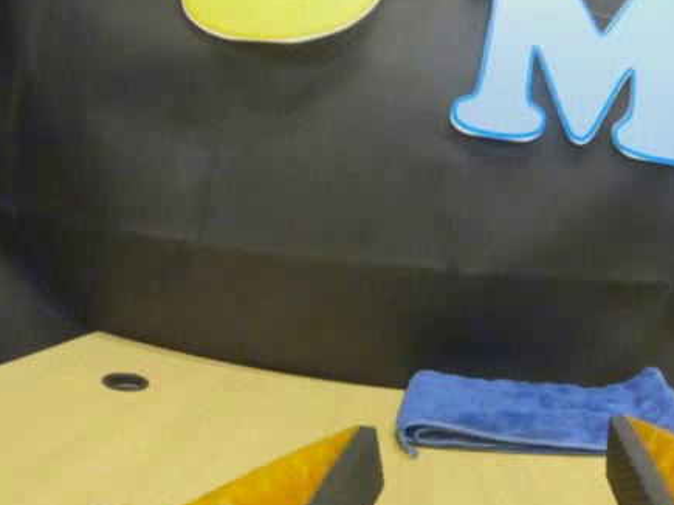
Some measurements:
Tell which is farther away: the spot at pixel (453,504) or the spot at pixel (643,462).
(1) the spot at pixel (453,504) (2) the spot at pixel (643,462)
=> 1
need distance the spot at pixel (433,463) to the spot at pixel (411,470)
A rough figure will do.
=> 1 in
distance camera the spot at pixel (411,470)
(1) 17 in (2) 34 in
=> 1
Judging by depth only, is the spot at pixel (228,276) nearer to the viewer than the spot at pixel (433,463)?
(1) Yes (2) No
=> 2
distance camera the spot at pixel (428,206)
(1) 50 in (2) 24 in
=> 2
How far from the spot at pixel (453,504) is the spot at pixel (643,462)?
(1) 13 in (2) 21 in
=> 1
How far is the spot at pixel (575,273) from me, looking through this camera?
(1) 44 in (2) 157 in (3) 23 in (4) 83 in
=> 3
